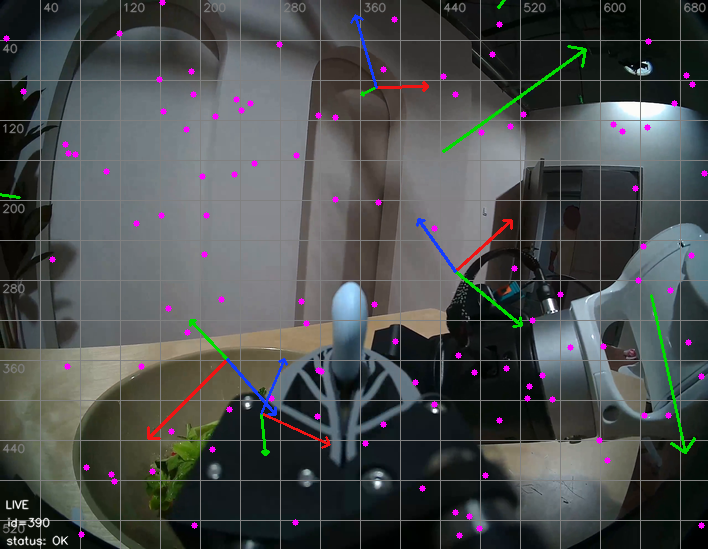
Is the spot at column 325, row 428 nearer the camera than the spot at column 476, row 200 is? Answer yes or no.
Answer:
yes
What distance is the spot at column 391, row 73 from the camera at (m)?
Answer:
It's roughly 1.77 m from the lens.
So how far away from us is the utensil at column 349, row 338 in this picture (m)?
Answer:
It's about 0.09 m away.
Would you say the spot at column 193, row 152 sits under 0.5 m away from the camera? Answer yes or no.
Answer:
no
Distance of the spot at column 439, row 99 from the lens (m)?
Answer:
Depth: 2.07 m.
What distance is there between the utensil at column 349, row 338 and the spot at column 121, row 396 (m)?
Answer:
Looks like 0.21 m.
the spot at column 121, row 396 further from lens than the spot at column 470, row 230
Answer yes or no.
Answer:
no
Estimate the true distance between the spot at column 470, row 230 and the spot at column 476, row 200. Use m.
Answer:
Best guess: 0.35 m.
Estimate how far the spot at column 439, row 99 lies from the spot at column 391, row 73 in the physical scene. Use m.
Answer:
Around 0.54 m, point to point.
